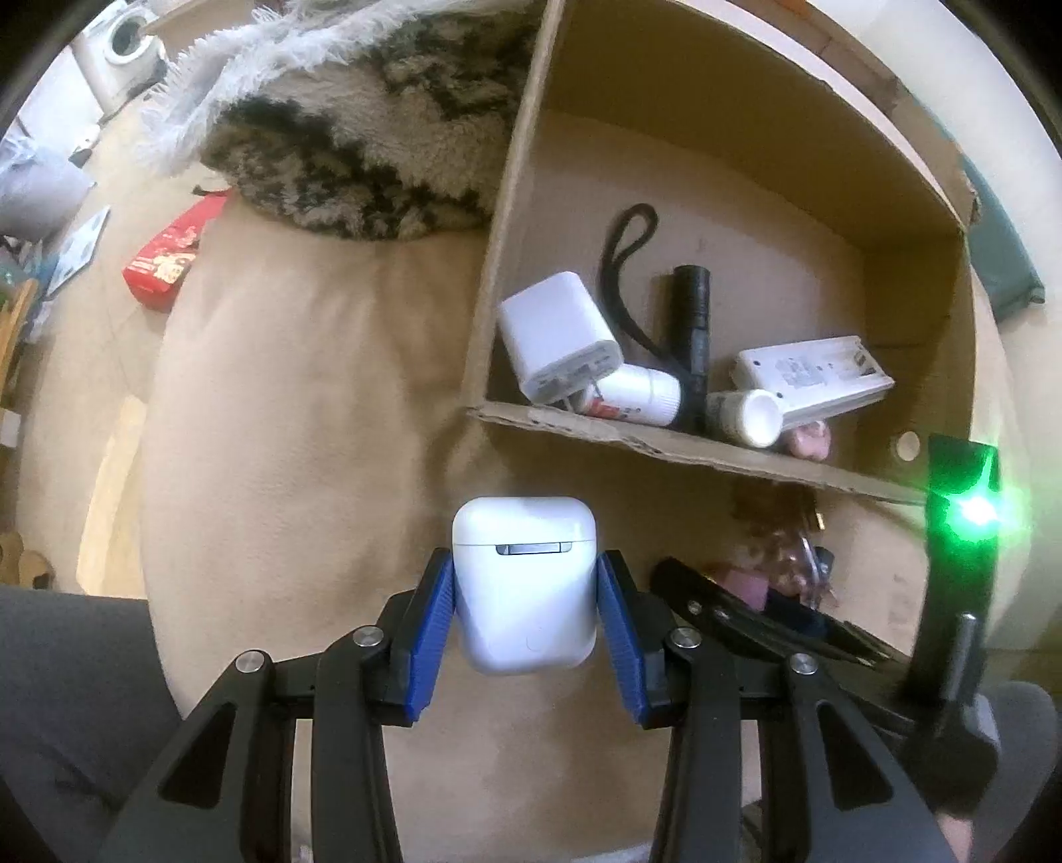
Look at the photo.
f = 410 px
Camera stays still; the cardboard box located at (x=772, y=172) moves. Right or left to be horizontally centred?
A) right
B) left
B
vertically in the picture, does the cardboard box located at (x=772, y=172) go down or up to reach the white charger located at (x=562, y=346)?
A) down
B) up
A
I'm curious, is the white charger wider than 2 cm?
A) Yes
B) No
A
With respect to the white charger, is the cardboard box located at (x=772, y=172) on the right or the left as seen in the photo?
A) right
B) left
A
